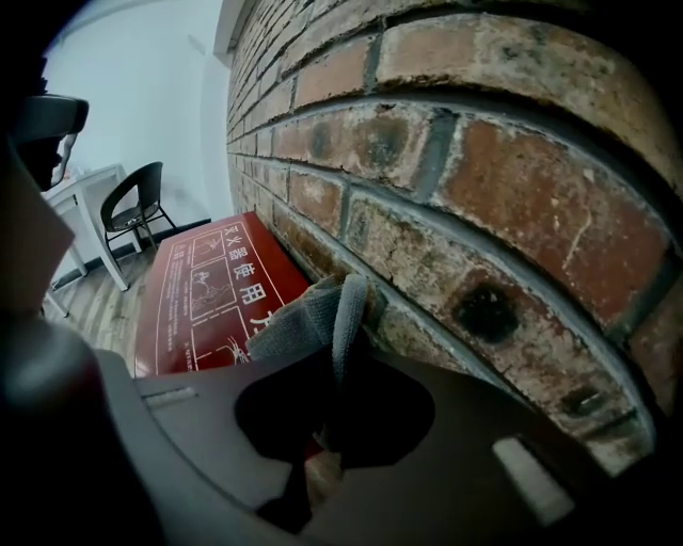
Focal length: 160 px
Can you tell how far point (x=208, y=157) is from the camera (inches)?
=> 32.9 inches.
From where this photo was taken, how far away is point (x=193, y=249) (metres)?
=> 0.186 metres.
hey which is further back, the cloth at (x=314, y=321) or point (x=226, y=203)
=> Point (x=226, y=203).
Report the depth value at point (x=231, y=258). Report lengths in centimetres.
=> 17.7 centimetres.
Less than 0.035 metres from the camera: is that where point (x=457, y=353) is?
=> No.
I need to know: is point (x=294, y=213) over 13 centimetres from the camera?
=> Yes.
